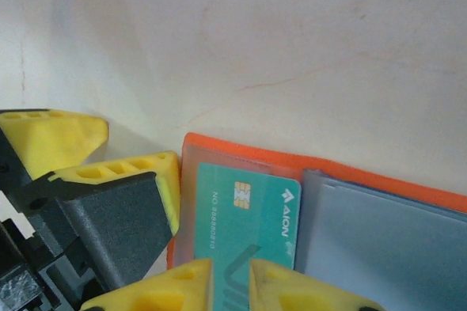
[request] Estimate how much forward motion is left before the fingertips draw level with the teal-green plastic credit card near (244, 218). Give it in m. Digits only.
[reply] 0.047
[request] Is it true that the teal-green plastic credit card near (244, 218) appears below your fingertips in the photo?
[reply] no
